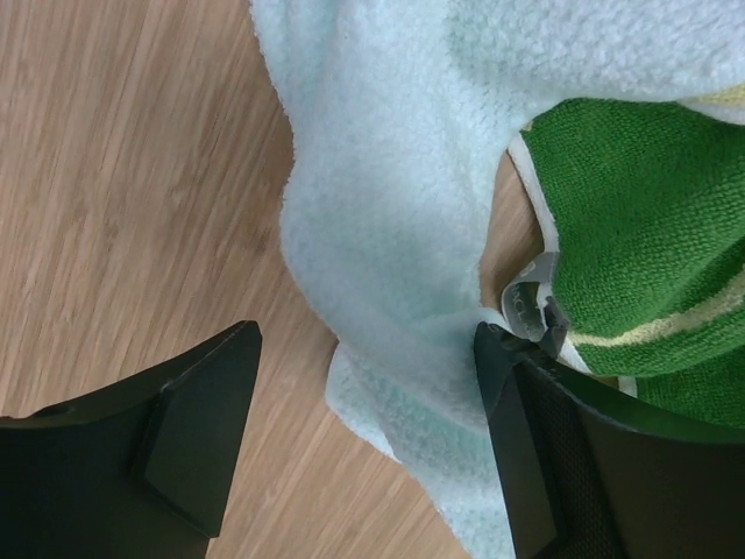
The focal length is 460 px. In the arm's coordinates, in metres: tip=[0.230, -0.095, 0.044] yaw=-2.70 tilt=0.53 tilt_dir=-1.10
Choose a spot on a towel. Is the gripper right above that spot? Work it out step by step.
Towel: pixel (408, 96)
Where the gripper would land: (365, 334)
Error right in the image ≈ 0.011 m
Error up in the image ≈ 0.073 m
Image right, in the arm's axes = (cos(yaw), sin(yaw)) = (cos(-2.70), sin(-2.70)) = (-0.904, -0.427)
Image up, in the arm's axes = (-sin(yaw), cos(yaw)) = (0.427, -0.904)
Move = error right · image right + error up · image up = 0.011 · (-0.904, -0.427) + 0.073 · (0.427, -0.904) = (0.021, -0.071) m
Goal = tip + move = (0.230, -0.095) + (0.021, -0.071) = (0.251, -0.166) m
Length of the move = √(0.021² + (-0.071)²) = 0.074 m
Lined up (within 0.02 m)? 0.074 ≥ 0.02, so no
